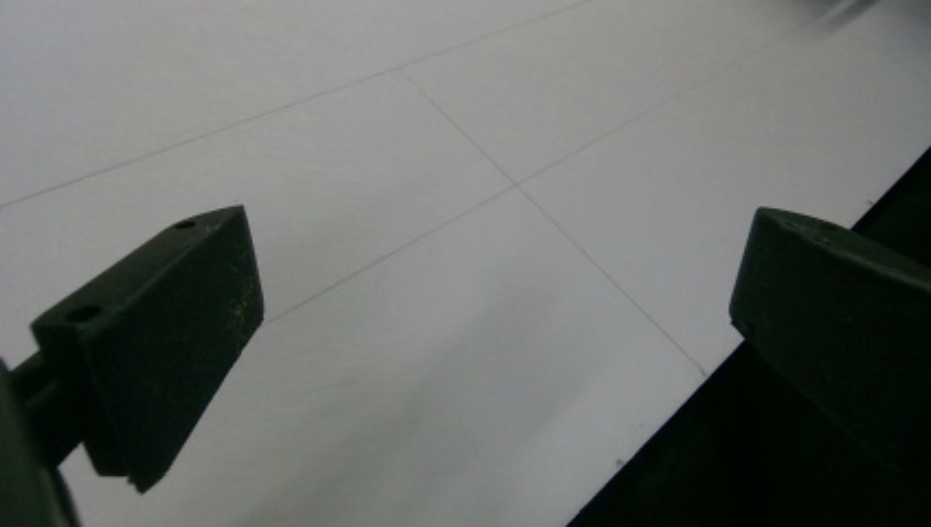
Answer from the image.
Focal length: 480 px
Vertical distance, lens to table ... 156 mm
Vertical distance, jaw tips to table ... 69 mm
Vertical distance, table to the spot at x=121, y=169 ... 0 mm
